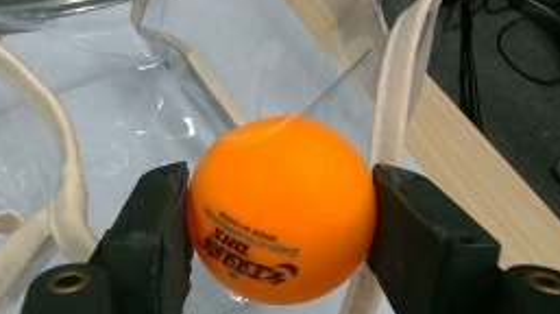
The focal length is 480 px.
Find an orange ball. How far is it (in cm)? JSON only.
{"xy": [282, 201], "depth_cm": 7.4}
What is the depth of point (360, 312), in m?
0.13
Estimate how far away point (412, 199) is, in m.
0.08
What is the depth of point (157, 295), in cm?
7.1
